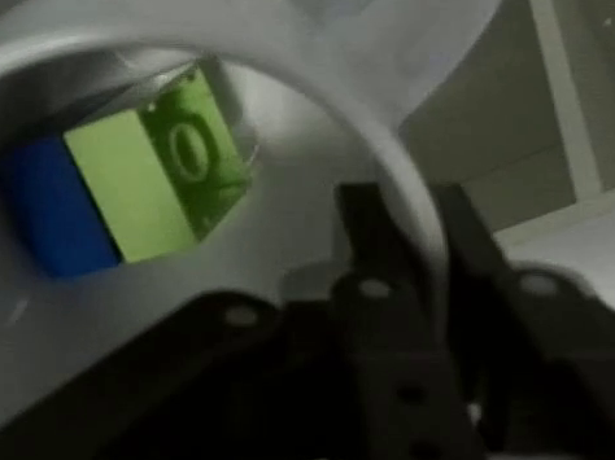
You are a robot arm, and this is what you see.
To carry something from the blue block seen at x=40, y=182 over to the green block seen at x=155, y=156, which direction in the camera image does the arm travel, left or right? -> Right.
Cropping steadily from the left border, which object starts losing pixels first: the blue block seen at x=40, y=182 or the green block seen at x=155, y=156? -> The blue block.
